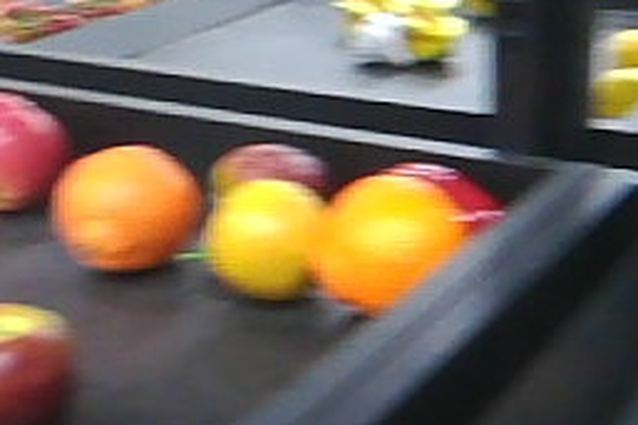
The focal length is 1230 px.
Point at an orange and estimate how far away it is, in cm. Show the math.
Pixel: (125, 205)
Edge pixels: (50, 207), (202, 207)
Apparent size = 202 - 50 = 152 px
True size ≈ 10.9 cm
Distance = focal length · true size / apparent size = 1230 · 10.9 / 152 = 88.2 cm
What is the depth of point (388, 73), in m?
1.408
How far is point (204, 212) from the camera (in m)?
1.010
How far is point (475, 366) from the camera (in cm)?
63.6
